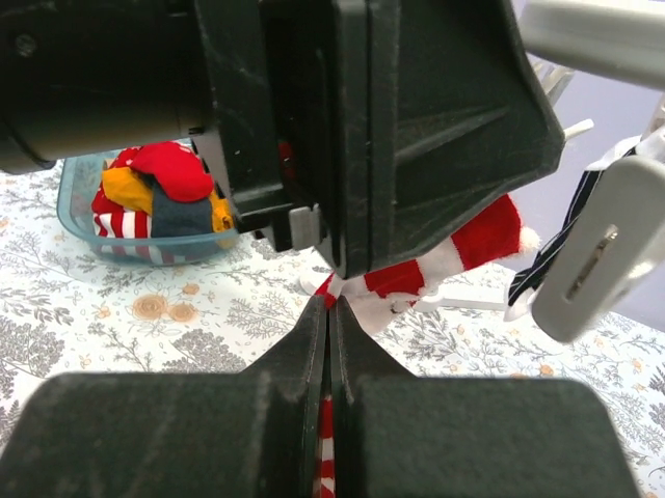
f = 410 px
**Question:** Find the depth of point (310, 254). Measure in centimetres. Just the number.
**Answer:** 63.4

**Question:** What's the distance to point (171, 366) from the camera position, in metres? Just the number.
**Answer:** 0.461

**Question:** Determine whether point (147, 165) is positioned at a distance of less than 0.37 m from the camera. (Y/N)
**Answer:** N

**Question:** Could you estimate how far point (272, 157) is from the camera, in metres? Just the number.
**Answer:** 0.078

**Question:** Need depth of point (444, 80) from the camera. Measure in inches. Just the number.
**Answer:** 3.5

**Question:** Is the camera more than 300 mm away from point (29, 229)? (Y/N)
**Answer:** Y

